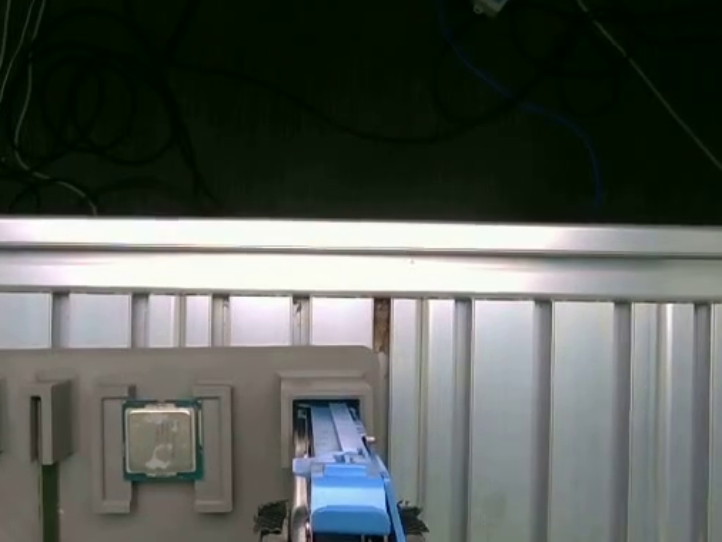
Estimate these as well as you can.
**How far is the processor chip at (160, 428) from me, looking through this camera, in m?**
0.259 metres

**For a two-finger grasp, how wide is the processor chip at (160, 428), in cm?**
3.4 centimetres

